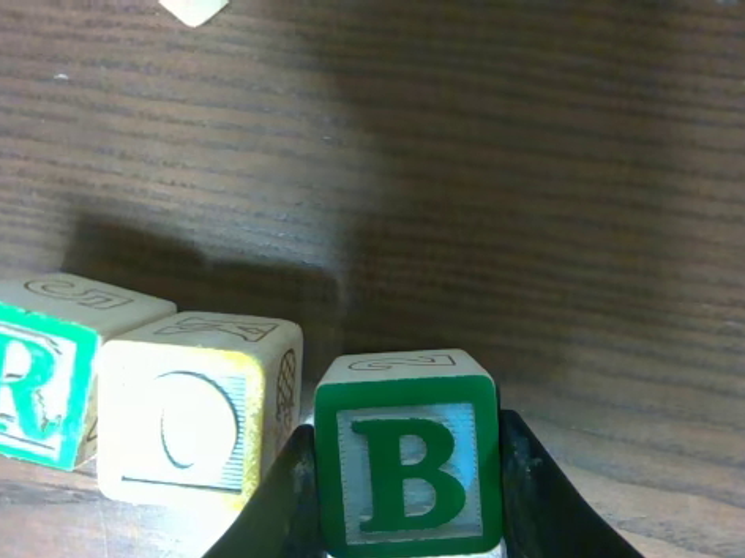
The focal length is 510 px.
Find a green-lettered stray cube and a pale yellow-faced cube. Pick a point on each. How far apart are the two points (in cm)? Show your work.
Green-lettered stray cube: pixel (24, 330), depth ≈ 8.9 cm
Pale yellow-faced cube: pixel (199, 372), depth ≈ 8.8 cm
Offset across the image ≈ 3.2 cm
Depth offset = 8.9 − 8.8 = 0.1 cm
Straight-line distance = √(offset across the image² + depth offset²) = √(3.2² + 0.1²) = 3.2 cm
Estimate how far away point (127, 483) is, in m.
0.091
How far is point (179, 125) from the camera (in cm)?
11.4
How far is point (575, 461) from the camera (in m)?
0.118
